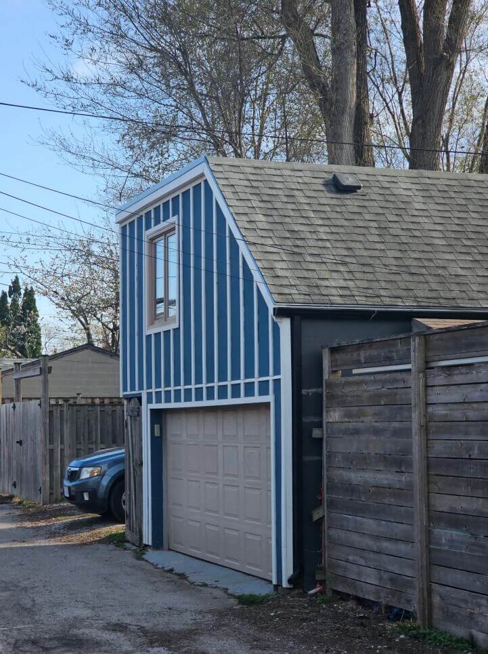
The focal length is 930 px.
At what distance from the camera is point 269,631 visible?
848 centimetres

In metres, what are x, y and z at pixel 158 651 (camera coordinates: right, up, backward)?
(-0.73, -2.75, -7.88)

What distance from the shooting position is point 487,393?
7.26 meters

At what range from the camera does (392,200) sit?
1241 cm

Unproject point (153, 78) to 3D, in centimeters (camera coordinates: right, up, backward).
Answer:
(-233, 636, -2381)

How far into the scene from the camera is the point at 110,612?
944cm

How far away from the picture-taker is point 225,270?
11469mm

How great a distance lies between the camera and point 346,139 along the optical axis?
72.6 feet

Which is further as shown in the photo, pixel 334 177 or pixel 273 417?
pixel 334 177

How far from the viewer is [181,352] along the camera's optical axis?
12.9 m

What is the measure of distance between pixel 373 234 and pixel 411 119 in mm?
15902

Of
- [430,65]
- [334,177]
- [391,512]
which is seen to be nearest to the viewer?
[391,512]

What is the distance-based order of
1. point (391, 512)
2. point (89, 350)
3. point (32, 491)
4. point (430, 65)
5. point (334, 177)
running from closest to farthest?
point (391, 512), point (334, 177), point (32, 491), point (430, 65), point (89, 350)

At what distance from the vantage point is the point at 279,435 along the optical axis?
10.1 meters

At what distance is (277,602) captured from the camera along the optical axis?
9.57 m

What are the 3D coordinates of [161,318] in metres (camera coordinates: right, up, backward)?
(-1.23, 0.12, -13.83)

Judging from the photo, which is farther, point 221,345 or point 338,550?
point 221,345

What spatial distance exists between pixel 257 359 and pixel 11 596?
3.78 metres

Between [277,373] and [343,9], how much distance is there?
14.3 metres

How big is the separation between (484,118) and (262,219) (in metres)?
17.5

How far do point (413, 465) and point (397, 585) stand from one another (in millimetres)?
1164

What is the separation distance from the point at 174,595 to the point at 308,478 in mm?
2051

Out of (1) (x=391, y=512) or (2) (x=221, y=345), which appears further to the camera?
(2) (x=221, y=345)
